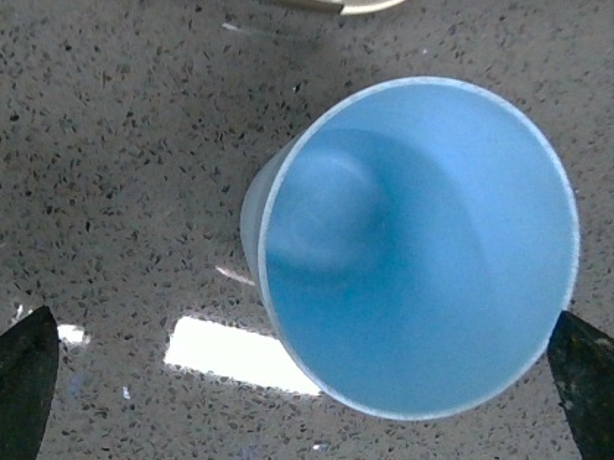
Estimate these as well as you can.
**Camera-to-spot at <241, 317> range?**
207 millimeters

**Say the depth of the spot at <54, 245>.**
187 millimeters

**the depth at the spot at <560, 52>?**
240 millimeters

**Tell me how far into the scene the spot at <170, 361> sits, measured from the camera.**
200 millimeters

**What distance separates the spot at <295, 359> from the camera?**
125 millimeters

**How far into the scene is the spot at <74, 397>, counting from the camera?**
191 millimeters

